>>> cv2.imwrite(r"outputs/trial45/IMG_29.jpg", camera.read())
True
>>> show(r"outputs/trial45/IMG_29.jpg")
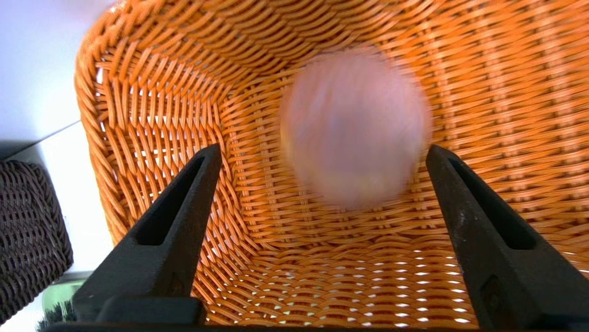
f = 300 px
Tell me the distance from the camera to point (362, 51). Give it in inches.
6.9 in

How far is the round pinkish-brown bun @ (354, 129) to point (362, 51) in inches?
1.8 in

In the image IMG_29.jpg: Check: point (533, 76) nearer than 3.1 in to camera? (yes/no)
No

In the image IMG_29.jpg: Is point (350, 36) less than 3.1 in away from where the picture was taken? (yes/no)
No

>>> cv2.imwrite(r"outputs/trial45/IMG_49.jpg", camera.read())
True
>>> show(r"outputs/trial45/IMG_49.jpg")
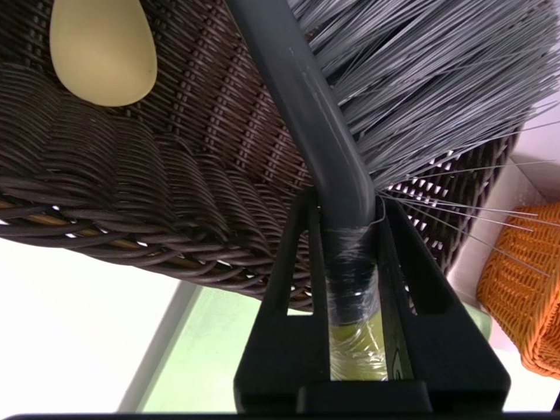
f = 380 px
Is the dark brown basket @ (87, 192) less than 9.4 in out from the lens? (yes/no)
Yes

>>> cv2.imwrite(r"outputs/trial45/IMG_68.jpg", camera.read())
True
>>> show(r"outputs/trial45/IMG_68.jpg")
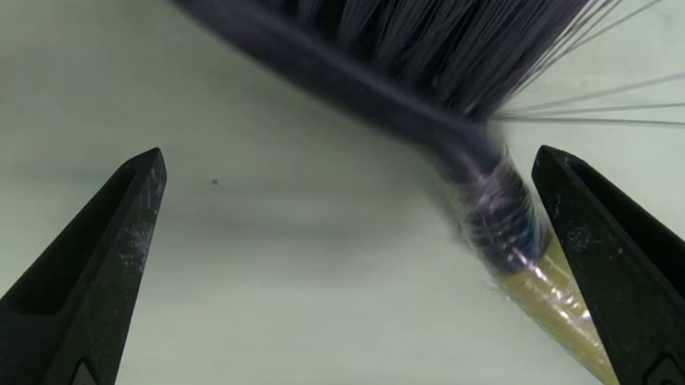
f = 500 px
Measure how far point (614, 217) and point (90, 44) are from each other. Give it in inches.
5.5 in

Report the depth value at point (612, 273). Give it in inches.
3.7 in

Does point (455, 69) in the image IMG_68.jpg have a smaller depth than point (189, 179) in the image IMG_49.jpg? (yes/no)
Yes

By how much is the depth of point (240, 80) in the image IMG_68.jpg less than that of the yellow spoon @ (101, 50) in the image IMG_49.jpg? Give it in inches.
1.0 in

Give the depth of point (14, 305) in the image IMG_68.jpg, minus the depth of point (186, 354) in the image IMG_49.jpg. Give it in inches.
-7.1 in

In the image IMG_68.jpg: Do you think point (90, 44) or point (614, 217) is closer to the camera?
Point (614, 217)

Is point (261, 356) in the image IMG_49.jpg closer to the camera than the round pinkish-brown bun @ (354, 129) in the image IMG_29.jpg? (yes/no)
Yes

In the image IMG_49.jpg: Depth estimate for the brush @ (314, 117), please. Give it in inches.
4.7 in

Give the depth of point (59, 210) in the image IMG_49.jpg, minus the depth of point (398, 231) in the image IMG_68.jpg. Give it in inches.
-1.9 in

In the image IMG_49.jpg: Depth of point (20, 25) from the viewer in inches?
6.4 in

